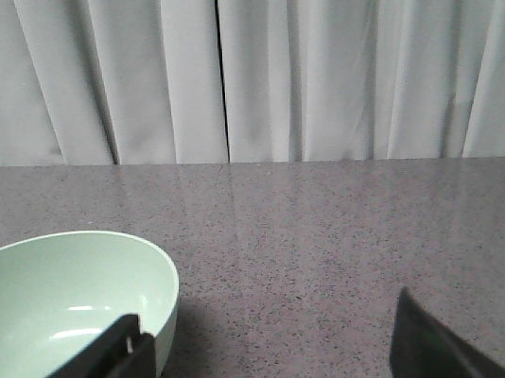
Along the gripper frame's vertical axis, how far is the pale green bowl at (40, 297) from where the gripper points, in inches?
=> Move 5.7 in down.
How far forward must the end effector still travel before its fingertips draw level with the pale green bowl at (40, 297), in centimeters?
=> Looks like 26.9 cm.
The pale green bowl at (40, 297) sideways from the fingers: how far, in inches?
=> Something like 8.0 in to the left.
